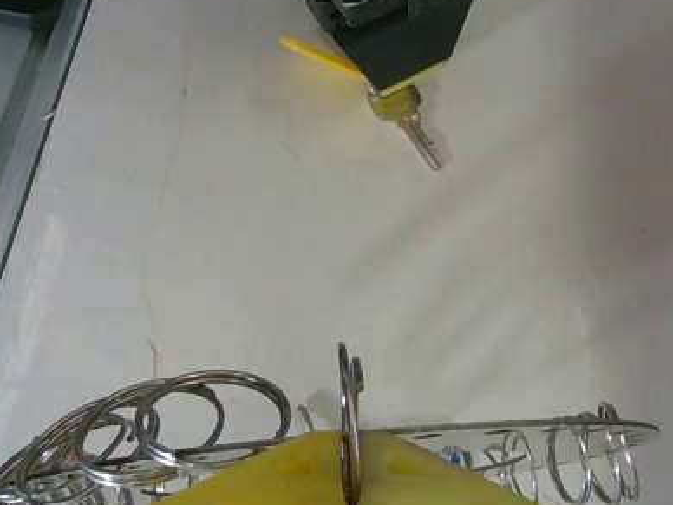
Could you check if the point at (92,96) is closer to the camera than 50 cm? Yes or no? yes
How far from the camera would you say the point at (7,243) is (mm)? roughly 278 mm
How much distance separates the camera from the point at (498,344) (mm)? roughly 291 mm
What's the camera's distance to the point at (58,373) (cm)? roughly 26.1 cm
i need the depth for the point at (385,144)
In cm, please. roughly 32.1 cm
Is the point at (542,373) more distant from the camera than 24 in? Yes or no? no
